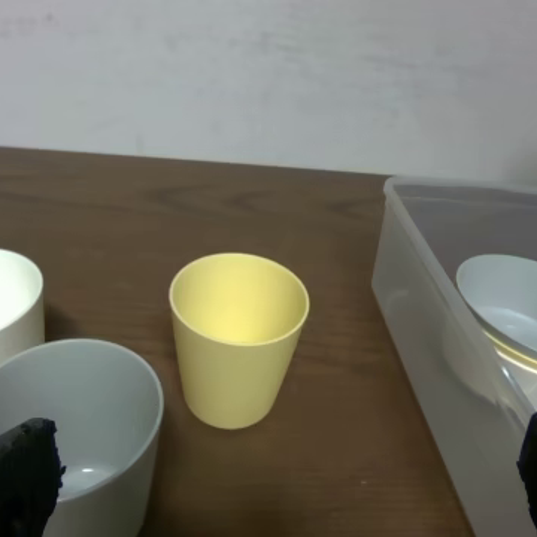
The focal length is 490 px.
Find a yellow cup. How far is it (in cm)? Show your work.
Pixel: (239, 299)
Endpoints: (239, 254), (239, 427)
Size in the image = 427 - 254 = 173 px
Actual size: about 10.3 cm
Distance from the camera = focal length * actual size / size in the image = 490 * 10.3 / 173 = 29.2 cm
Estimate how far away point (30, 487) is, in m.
0.090
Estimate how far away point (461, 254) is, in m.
0.419
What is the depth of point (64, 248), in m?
0.417
